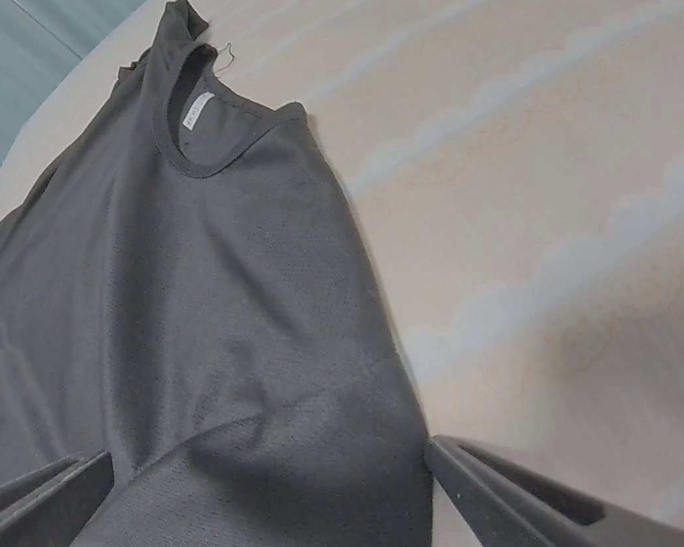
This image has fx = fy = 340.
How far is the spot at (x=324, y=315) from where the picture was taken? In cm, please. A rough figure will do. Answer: 11
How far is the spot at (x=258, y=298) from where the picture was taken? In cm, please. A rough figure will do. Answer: 12
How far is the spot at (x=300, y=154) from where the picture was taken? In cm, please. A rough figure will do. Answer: 15
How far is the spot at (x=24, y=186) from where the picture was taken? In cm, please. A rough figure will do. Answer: 42
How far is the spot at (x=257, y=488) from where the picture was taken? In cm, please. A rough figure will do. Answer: 9
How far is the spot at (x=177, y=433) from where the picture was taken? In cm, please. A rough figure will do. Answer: 11
